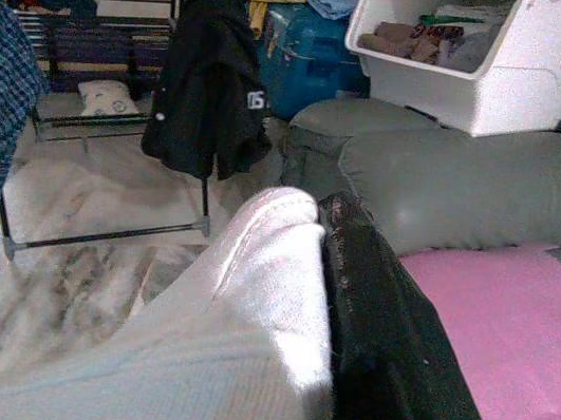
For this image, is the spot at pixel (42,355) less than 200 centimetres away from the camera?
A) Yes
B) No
A) Yes
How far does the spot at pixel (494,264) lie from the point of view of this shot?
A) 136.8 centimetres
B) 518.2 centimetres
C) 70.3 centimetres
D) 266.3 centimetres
C) 70.3 centimetres
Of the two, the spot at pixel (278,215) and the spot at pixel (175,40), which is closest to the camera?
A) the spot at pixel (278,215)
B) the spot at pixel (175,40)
A) the spot at pixel (278,215)
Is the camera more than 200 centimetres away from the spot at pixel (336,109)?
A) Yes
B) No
B) No
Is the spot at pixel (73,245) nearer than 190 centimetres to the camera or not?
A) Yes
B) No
A) Yes
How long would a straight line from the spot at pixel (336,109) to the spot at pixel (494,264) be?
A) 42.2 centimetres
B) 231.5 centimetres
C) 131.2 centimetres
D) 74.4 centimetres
A) 42.2 centimetres
